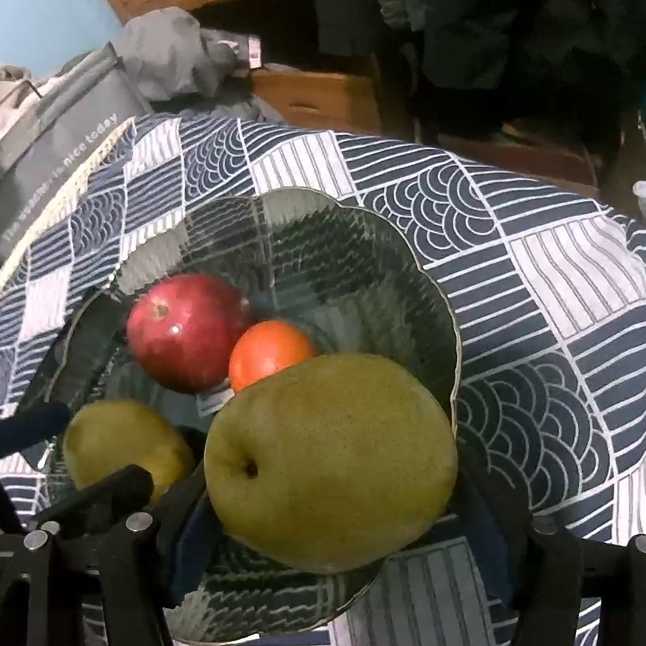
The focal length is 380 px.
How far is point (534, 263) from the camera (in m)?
0.19
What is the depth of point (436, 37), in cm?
30.8
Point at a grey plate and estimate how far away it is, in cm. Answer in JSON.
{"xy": [313, 261], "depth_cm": 23.4}
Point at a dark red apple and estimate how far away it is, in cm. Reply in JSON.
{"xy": [184, 328], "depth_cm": 18.1}
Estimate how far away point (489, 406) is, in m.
0.17
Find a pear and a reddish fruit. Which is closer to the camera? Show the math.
Pear: pixel (330, 464), depth ≈ 7.9 cm
Reddish fruit: pixel (269, 347), depth ≈ 17.5 cm
Depths: 7.9 < 17.5
Closer: pear
